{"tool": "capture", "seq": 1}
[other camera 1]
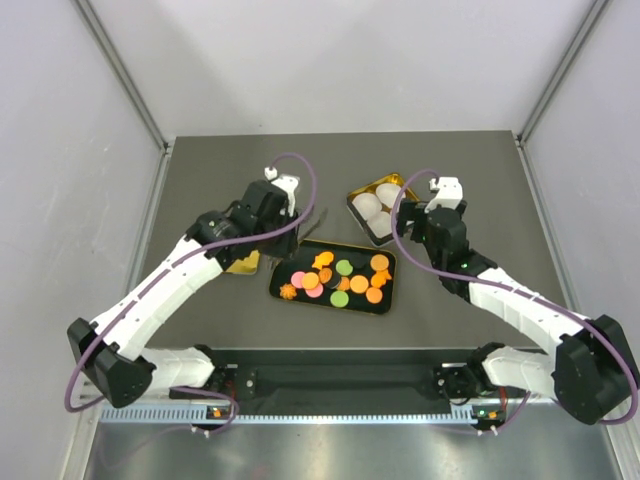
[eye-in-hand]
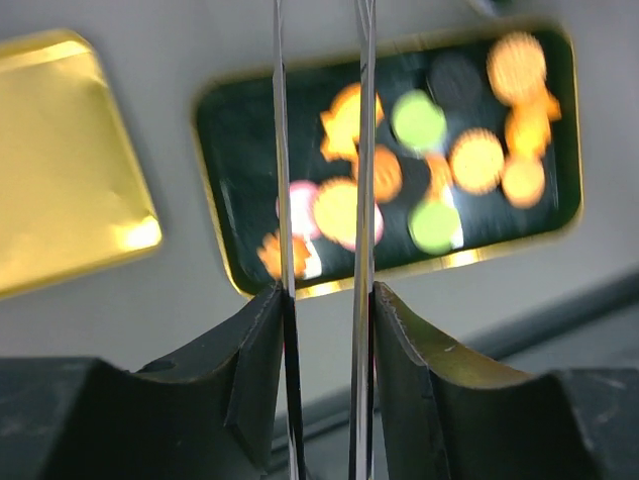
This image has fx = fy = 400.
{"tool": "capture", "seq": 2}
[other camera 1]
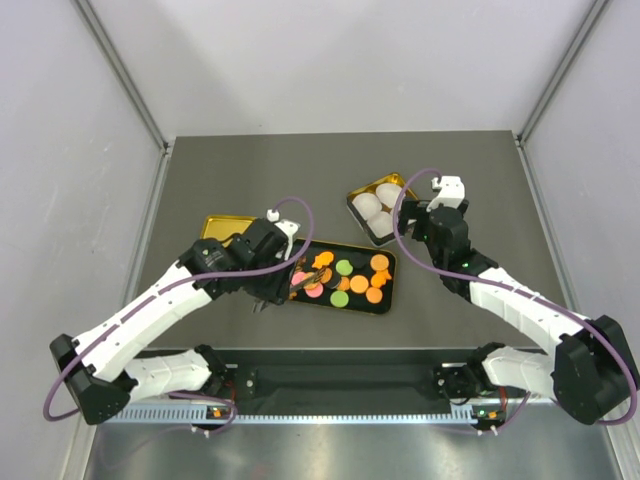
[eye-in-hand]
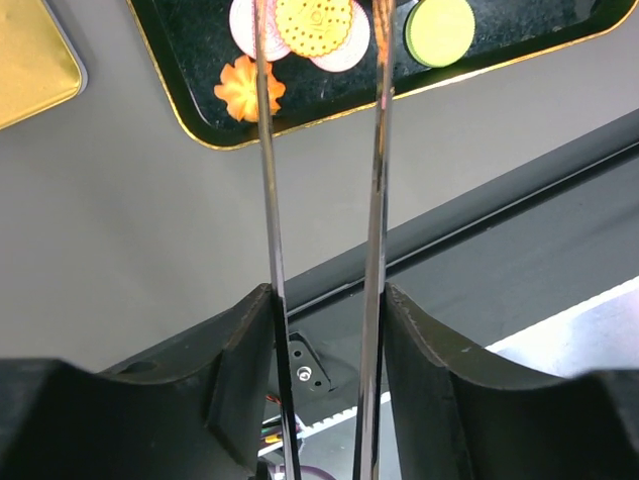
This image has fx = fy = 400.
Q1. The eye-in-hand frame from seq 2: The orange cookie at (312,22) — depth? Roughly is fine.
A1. 24 cm.

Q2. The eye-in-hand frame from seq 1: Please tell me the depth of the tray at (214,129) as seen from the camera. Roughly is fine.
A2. 32 cm.

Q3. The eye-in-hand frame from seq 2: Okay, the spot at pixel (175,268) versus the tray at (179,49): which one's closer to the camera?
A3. The tray at (179,49).

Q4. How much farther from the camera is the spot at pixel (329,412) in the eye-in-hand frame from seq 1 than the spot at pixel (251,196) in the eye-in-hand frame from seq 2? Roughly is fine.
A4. 8 cm.

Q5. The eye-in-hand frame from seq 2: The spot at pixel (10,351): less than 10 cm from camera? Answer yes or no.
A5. No.

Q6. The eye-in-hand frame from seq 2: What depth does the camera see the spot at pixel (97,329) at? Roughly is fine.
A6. 34 cm.

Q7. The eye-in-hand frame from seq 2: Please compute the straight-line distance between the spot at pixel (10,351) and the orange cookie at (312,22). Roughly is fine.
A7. 36 cm.

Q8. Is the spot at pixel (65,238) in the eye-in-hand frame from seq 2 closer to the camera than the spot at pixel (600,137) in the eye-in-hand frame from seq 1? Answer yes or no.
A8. Yes.

